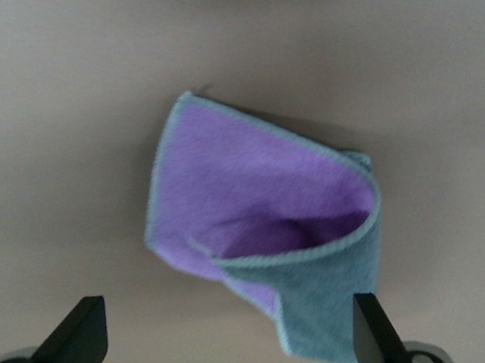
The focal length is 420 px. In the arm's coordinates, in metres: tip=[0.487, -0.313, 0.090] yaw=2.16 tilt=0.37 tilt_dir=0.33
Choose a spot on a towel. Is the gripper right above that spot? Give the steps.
Towel: pixel (267, 212)
Going straight down, the gripper lands at: (254, 178)
Gap right in the picture ≈ 0.008 m
Gap up in the picture ≈ -0.024 m
Picture right, in the arm's axes = (cos(yaw), sin(yaw)) = (cos(2.16), sin(2.16)) = (-0.556, 0.831)
Picture up, in the arm's axes = (-sin(yaw), cos(yaw)) = (-0.831, -0.556)
Move = gap right · picture right + gap up · picture up = 0.008 · (-0.556, 0.831) + (-0.024) · (-0.831, -0.556) = (0.015, 0.020) m
Target = tip + move = (0.487, -0.313) + (0.015, 0.020) = (0.502, -0.293) m
Distance to move = √(0.015² + 0.020²) = 0.025 m
Lined up (within 0.02 m)? 0.025 ≥ 0.02, so no
